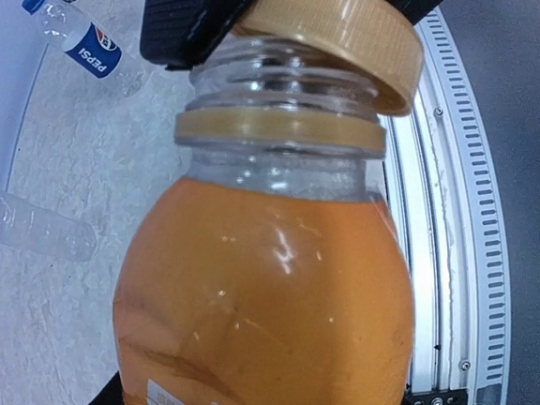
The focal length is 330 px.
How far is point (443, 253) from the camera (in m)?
0.287
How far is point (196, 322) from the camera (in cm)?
5.3
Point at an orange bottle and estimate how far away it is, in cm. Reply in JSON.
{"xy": [263, 301], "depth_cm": 5.1}
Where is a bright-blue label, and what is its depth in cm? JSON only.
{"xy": [97, 52], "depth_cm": 41.0}
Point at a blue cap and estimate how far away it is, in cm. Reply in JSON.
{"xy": [32, 2], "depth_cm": 30.9}
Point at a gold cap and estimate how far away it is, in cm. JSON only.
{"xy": [309, 7], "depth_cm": 4.9}
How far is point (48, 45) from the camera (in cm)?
70.9
